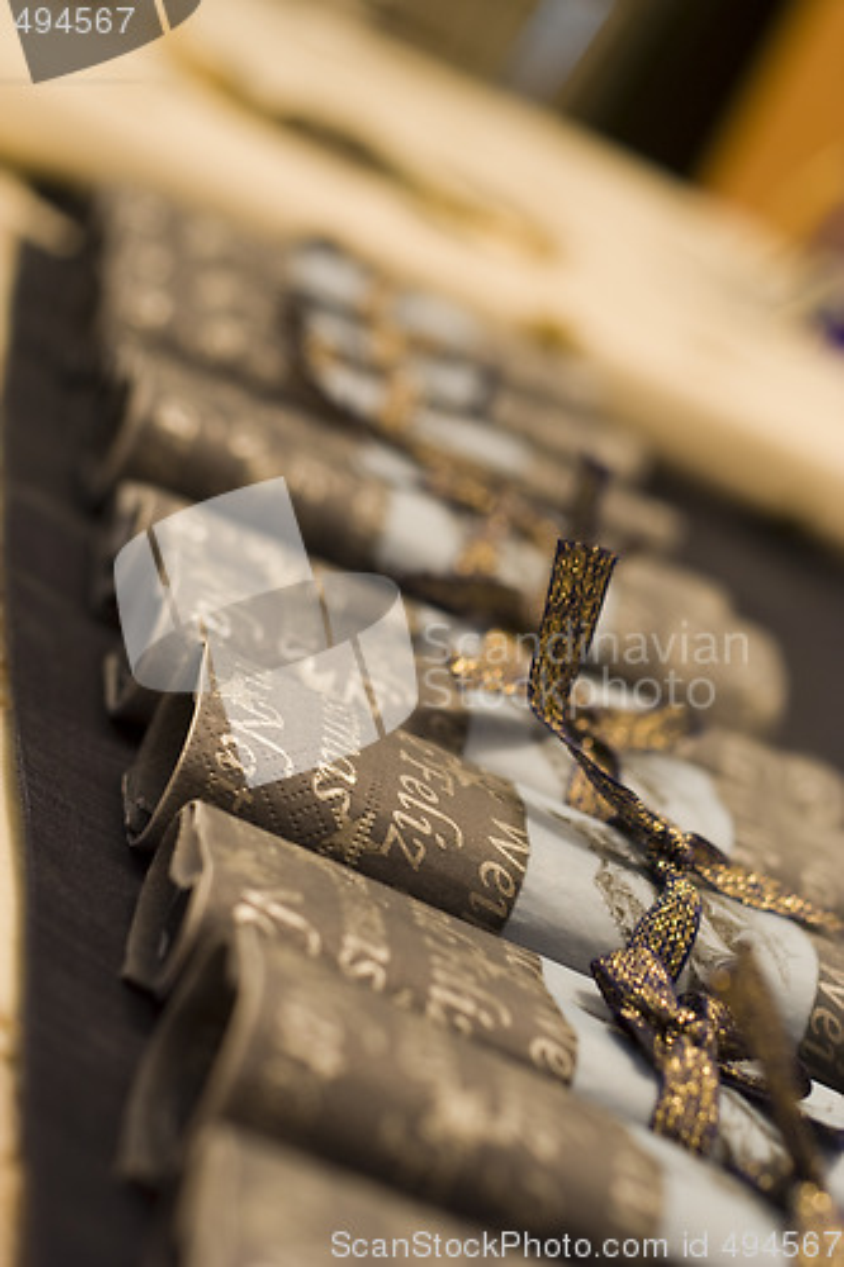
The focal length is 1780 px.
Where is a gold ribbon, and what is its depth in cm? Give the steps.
Location: (624, 807)
Edge pixels: (558, 543), (822, 928)
Size in the image = sqrt((822 - 558)^2 + (928 - 543)^2) = 467 px
Physical size ≈ 8.0 cm
Distance = focal length * physical size / size in the image = 1780 * 8.0 / 467 = 30.5 cm
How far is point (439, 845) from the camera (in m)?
0.286
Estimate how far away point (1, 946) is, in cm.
27.0
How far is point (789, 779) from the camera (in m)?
0.377
